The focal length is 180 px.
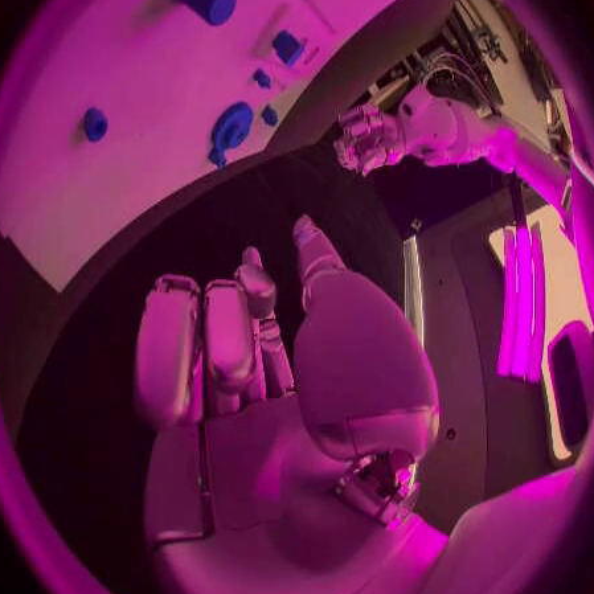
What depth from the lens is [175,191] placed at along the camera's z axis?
0.198 metres

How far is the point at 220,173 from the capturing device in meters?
0.296

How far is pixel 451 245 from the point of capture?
1829mm

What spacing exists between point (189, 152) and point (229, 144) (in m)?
0.051

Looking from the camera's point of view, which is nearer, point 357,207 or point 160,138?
point 160,138

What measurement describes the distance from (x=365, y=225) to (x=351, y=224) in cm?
30.8

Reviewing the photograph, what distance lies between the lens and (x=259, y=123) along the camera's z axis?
232 mm

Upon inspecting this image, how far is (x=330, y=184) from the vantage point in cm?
130.9

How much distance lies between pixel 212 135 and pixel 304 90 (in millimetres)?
190

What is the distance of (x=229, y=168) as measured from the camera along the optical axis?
309mm

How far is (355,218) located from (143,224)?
153.9cm

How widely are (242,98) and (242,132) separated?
0.121 ft

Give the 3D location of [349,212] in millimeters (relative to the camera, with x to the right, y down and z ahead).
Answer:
(453, -578, 1422)

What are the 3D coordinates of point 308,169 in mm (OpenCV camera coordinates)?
(86, -728, 1154)

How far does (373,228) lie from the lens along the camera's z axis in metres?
1.734

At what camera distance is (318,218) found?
1090 mm

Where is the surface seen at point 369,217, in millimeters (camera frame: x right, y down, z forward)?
(767, -667, 1719)

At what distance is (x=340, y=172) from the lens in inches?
59.61

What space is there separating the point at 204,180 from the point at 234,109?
14.8 cm
